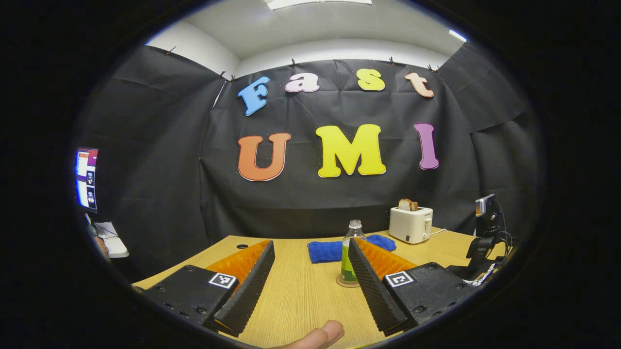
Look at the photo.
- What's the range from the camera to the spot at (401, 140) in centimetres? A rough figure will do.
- Around 66 centimetres.
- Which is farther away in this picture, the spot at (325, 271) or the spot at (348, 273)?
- The spot at (325, 271).
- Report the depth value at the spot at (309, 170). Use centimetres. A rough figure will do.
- Around 69 centimetres.
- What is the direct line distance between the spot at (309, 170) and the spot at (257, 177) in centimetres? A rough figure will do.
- Around 25 centimetres.
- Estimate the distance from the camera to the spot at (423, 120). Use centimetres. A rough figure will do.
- Around 62 centimetres.
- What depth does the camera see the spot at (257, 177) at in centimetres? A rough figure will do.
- Around 71 centimetres.
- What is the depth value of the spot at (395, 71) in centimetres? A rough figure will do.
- Around 69 centimetres.
